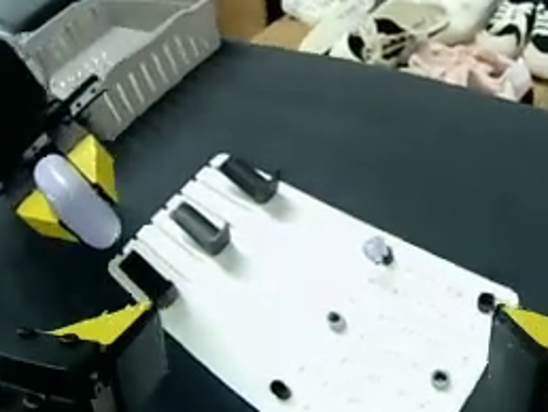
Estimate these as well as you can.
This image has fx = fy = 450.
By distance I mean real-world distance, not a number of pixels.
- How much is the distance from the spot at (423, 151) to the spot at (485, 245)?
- 11.1 cm
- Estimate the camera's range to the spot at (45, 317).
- 37.8 cm
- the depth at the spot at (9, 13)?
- 122.6 cm
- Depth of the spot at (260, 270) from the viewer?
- 34.2 cm
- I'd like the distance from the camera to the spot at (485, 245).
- 30.5 cm
